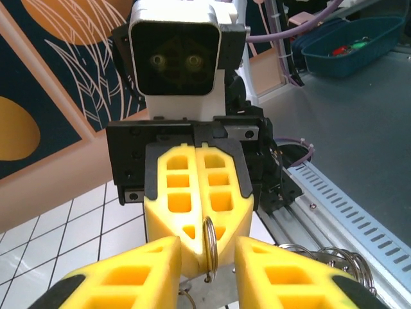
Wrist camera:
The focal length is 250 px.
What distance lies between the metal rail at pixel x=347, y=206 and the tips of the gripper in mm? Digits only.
350
